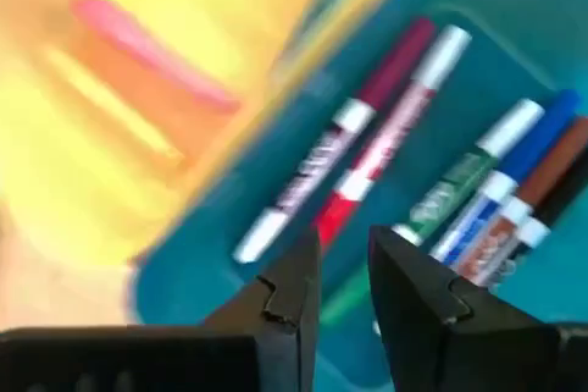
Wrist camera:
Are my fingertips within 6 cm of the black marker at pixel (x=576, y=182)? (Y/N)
N
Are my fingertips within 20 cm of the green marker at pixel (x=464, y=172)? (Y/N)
Y
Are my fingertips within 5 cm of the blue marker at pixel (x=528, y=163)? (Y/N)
N
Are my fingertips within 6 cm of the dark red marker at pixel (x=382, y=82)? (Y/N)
N
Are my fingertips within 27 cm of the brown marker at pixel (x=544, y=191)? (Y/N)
Y
